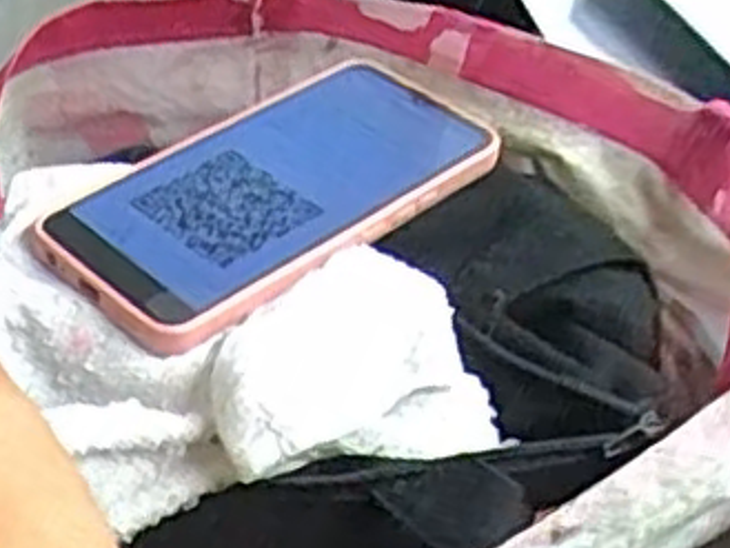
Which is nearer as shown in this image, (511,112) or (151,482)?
(151,482)

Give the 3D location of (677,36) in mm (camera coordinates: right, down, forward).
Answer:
(169, -129, 724)

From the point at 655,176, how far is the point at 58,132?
264mm

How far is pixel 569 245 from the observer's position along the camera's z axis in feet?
1.42

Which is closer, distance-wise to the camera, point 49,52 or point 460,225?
point 460,225

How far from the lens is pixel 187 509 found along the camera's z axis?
374 mm

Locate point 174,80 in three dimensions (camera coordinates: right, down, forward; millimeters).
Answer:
(-86, -87, 564)

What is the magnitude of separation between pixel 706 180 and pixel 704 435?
0.14m

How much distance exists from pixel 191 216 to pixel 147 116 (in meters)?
0.15

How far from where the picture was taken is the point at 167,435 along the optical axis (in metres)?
0.37

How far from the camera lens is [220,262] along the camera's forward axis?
0.41m

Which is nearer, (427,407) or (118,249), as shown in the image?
(427,407)

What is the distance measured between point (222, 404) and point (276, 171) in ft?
0.39

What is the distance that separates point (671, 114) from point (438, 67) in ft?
0.33

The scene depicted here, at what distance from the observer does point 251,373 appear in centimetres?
36.6

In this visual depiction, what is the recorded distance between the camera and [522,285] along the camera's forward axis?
41.1cm

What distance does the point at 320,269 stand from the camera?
1.394 ft

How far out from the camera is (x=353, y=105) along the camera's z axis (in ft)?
1.64

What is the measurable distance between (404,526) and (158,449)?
0.08 meters

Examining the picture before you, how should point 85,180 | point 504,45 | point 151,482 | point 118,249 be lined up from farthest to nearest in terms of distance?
point 504,45
point 85,180
point 118,249
point 151,482

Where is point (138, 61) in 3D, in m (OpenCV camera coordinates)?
(-0.101, -0.095, 0.558)

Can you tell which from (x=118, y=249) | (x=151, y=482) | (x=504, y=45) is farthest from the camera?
(x=504, y=45)

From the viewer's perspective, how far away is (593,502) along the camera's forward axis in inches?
14.15
